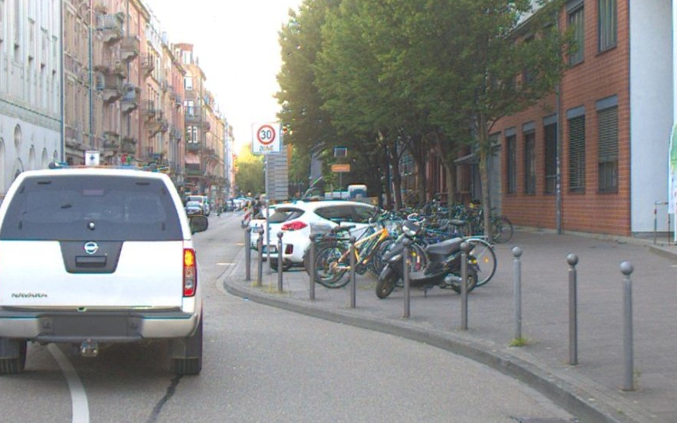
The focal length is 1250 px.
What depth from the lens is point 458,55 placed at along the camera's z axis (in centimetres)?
3409

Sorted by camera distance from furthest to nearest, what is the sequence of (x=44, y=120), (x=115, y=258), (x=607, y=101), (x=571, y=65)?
1. (x=44, y=120)
2. (x=571, y=65)
3. (x=607, y=101)
4. (x=115, y=258)

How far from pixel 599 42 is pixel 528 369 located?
26.4 m

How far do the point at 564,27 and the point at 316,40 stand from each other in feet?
63.6

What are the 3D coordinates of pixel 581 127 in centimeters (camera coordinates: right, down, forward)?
(744, -245, 3874)

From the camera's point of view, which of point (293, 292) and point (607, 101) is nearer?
point (293, 292)

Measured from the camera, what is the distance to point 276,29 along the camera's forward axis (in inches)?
2414

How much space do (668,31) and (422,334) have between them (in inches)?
830

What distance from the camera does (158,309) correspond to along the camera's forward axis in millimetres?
9984

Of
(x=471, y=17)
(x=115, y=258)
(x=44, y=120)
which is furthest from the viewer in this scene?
(x=44, y=120)

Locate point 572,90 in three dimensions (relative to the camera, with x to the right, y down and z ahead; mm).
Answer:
(7317, -3612, 39377)

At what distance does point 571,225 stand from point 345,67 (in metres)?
8.93

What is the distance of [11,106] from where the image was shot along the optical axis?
5028 centimetres

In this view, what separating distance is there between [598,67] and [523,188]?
11.6 meters

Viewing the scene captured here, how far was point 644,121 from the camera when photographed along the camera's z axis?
33220mm

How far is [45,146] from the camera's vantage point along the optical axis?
57.8m

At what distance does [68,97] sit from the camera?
63.7 metres

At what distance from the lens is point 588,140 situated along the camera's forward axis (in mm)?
37296

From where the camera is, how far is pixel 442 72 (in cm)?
3588

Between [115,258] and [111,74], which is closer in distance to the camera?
[115,258]

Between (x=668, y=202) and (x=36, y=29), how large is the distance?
35807 mm

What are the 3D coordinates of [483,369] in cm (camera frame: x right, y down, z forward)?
(136, 143, 1189)

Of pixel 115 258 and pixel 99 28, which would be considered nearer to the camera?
pixel 115 258
